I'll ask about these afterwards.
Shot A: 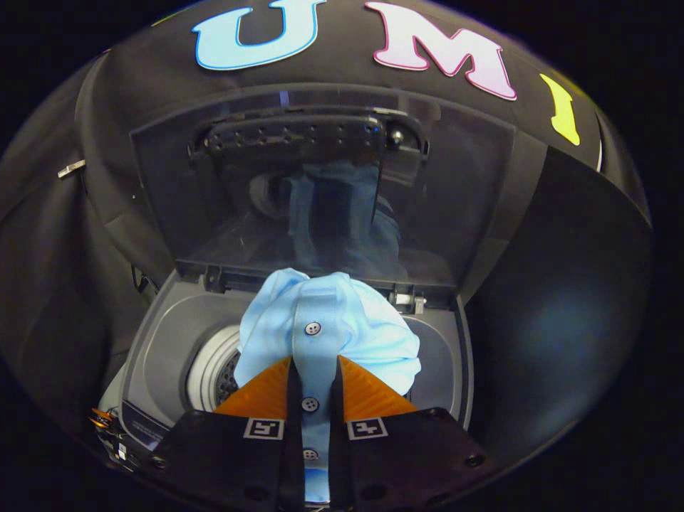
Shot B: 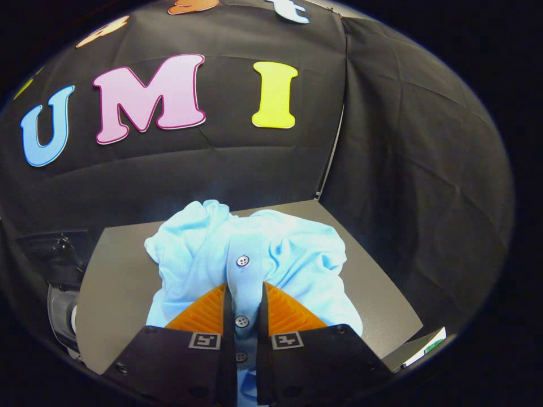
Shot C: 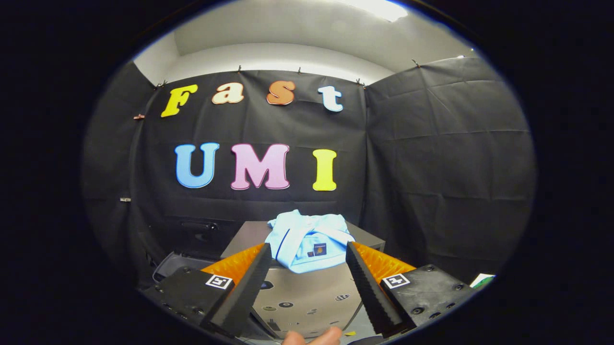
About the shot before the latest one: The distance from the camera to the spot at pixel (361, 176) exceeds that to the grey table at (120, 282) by 51 cm.
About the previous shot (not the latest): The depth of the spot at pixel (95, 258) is 15 cm.
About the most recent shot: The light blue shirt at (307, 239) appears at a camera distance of 30 cm.
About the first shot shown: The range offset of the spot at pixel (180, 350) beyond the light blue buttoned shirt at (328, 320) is 9 cm.
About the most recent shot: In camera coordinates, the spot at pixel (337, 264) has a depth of 26 cm.
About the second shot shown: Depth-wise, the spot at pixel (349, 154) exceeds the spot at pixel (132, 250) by 48 cm.
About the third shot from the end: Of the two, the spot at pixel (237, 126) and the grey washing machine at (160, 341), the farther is the grey washing machine at (160, 341).
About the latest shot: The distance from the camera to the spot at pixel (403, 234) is 73 cm.
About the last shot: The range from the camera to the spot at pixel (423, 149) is 66 cm.
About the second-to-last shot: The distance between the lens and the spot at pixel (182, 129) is 47 cm.
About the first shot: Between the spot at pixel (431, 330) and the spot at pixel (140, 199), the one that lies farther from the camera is the spot at pixel (140, 199).
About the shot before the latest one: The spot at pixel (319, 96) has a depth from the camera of 55 cm.
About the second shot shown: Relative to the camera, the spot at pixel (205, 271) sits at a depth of 14 cm.
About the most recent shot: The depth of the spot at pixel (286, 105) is 94 cm.
